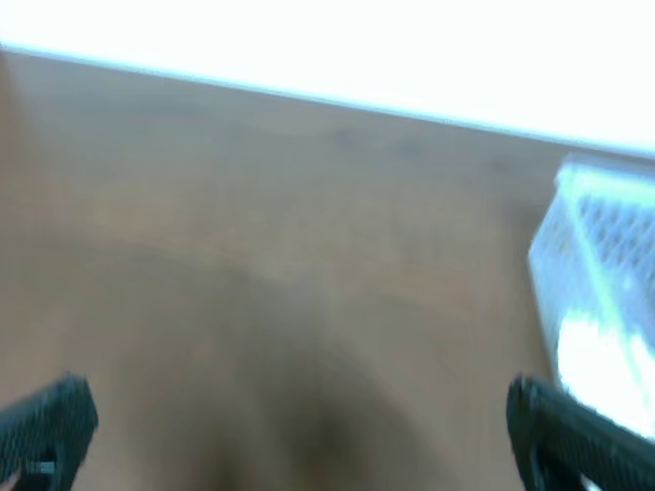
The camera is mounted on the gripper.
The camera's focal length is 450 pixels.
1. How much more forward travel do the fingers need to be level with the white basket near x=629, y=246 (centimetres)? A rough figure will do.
Approx. 29 cm.
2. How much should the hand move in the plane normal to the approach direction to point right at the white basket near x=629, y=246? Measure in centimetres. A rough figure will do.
Move the gripper 30 cm to the right and 10 cm down.
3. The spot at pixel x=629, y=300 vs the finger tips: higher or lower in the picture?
The spot at pixel x=629, y=300 is higher in the picture.
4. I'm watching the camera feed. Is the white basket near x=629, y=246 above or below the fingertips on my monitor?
The white basket near x=629, y=246 appears above the fingertips in the camera image.
